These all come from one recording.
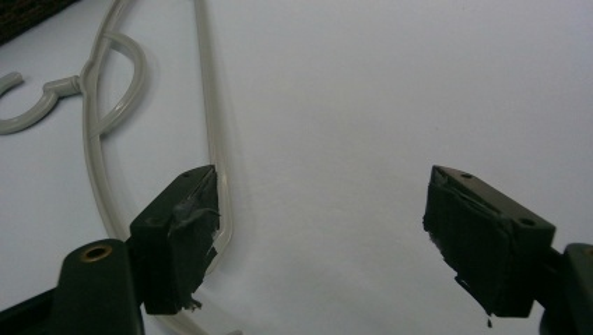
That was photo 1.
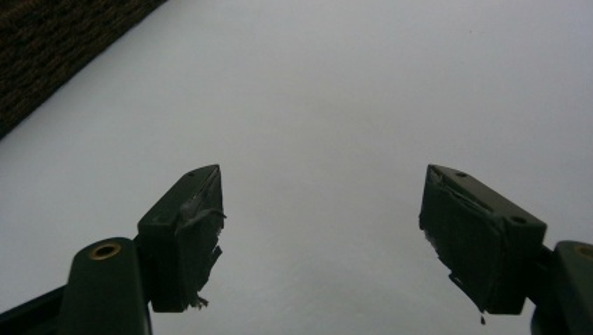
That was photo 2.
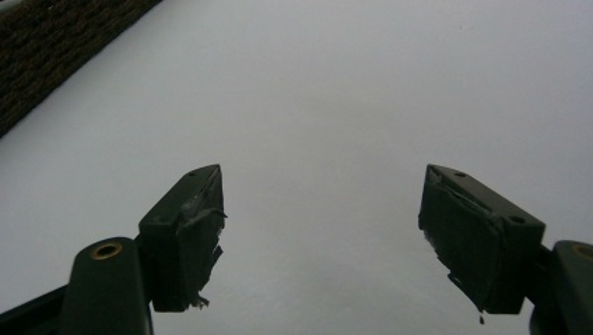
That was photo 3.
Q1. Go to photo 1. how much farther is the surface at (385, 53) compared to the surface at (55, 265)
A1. 80 mm

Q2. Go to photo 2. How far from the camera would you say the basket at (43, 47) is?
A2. 277 mm

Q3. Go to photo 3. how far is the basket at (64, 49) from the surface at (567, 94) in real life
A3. 428 mm

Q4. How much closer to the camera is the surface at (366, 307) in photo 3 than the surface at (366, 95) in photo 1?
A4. 74 mm

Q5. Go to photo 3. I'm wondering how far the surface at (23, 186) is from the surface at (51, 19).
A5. 157 mm

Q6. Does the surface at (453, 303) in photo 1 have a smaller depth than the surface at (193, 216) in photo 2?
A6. no

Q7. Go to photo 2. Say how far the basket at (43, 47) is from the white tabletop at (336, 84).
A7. 269 mm

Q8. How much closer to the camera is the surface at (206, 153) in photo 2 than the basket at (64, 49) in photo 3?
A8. 68 mm

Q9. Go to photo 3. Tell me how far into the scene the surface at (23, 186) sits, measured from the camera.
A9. 245 mm

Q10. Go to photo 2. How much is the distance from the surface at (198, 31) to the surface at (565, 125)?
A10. 322 mm

